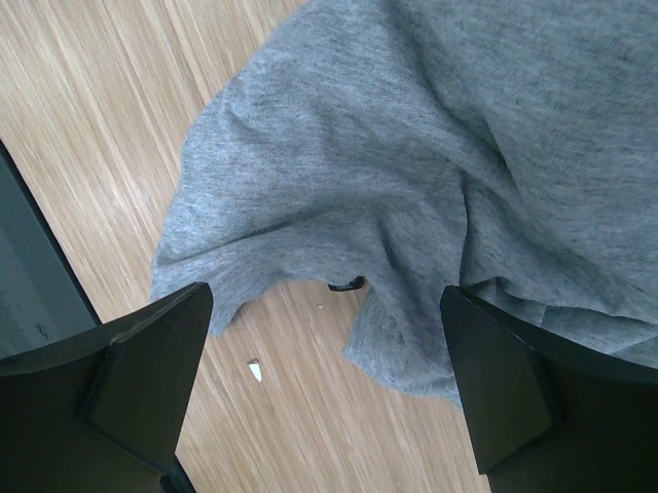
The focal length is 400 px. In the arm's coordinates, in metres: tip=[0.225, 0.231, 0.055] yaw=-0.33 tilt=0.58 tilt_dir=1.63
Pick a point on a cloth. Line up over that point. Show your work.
Cloth: at (418, 146)
Spot straight below the gripper: (332, 278)
Offset right in the image ~ 0.030 m
Offset up in the image ~ 0.051 m
Image right, in the arm's axes = (cos(yaw), sin(yaw)) = (cos(-0.33), sin(-0.33)) = (0.946, -0.324)
Image up, in the arm's axes = (-sin(yaw), cos(yaw)) = (0.324, 0.946)
Move = offset right * image right + offset up * image up = 0.030 * (0.946, -0.324) + 0.051 * (0.324, 0.946) = (0.045, 0.039) m
Goal = tip + move = (0.225, 0.231) + (0.045, 0.039) = (0.270, 0.270) m
Distance to move = sqrt(0.045**2 + 0.039**2) = 0.060 m
Lined up before the move (within 0.02 m)? 0.060 >= 0.02, so no
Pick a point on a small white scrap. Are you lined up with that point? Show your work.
Small white scrap: at (254, 365)
Spot straight below the gripper: (332, 278)
Offset right in the image ~ -0.054 m
Offset up in the image ~ -0.076 m
Image right, in the arm's axes = (cos(yaw), sin(yaw)) = (cos(-0.33), sin(-0.33)) = (0.946, -0.324)
Image up, in the arm's axes = (-sin(yaw), cos(yaw)) = (0.324, 0.946)
Move = offset right * image right + offset up * image up = -0.054 * (0.946, -0.324) + (-0.076) * (0.324, 0.946) = (-0.076, -0.054) m
Goal = tip + move = (0.225, 0.231) + (-0.076, -0.054) = (0.149, 0.177) m
Distance to move = sqrt((-0.076)**2 + (-0.054)**2) = 0.093 m
Lined up (within 0.02 m)? 0.093 >= 0.02, so no
